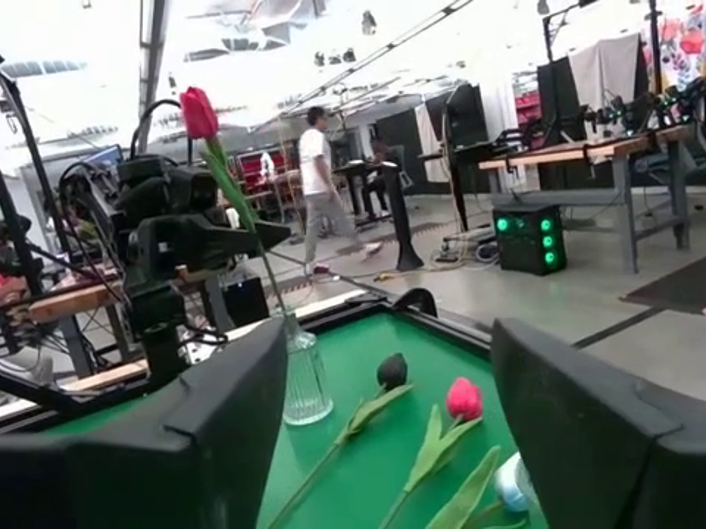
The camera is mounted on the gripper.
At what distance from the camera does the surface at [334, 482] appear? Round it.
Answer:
43 centimetres
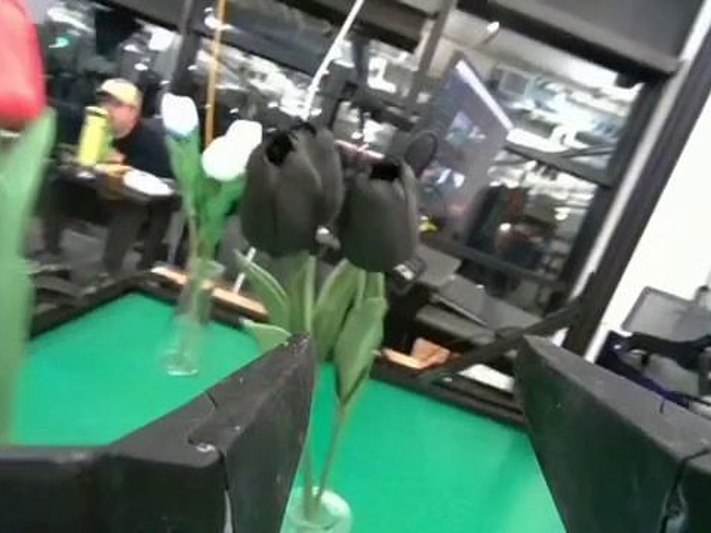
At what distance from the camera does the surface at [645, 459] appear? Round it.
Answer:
6 centimetres
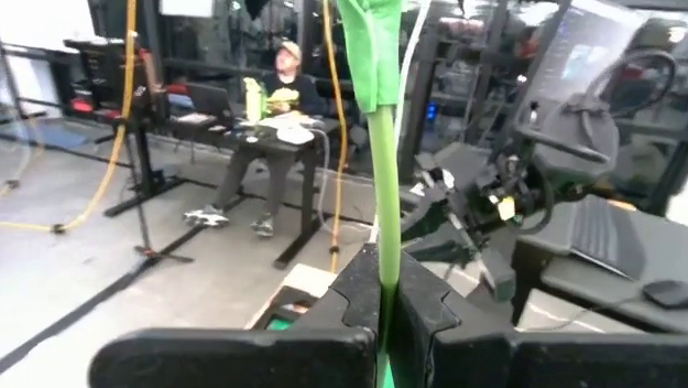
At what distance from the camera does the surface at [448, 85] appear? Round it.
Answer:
317 centimetres
